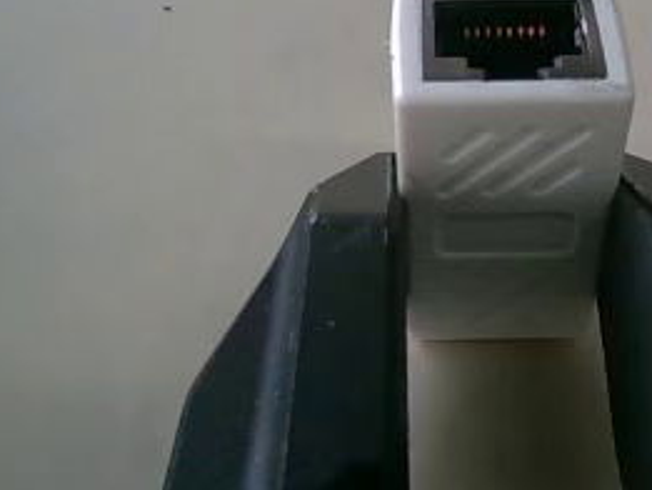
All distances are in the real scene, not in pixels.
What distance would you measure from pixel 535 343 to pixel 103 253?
0.169ft

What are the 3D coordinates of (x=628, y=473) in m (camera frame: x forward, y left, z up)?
(0.081, -0.025, -0.019)

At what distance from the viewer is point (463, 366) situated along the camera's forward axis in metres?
0.11

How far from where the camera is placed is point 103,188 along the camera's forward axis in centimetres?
12.7

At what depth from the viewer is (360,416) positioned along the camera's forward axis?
6.4cm

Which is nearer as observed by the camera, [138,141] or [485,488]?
[485,488]

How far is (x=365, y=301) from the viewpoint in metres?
0.07

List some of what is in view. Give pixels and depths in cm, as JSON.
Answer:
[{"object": "tiny white rectangular plastic coupler", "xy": [508, 136], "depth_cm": 8.3}]

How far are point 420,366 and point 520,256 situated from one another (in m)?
0.02

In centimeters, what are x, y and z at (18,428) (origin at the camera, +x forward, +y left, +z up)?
(10.6, 3.1, -1.8)

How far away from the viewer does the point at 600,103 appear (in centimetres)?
7.9

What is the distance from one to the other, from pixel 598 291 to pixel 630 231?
0.042ft

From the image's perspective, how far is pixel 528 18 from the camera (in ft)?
0.29

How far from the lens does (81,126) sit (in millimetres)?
135

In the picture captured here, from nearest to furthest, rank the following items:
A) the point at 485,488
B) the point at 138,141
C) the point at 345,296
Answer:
1. the point at 345,296
2. the point at 485,488
3. the point at 138,141

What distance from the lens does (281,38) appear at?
0.14 meters

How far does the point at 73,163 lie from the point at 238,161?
2.1cm

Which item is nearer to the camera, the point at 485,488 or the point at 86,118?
the point at 485,488
